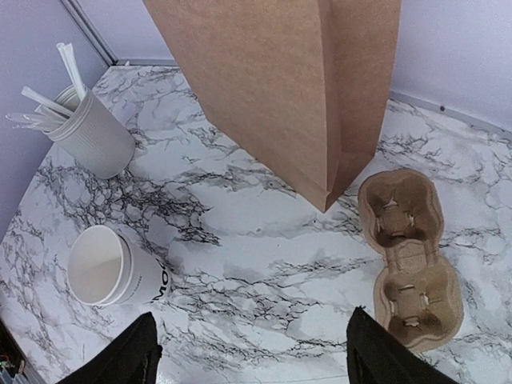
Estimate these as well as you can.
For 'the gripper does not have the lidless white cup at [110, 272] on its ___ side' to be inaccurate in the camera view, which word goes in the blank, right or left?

Left

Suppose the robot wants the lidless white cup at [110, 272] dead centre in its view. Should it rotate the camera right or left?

Left

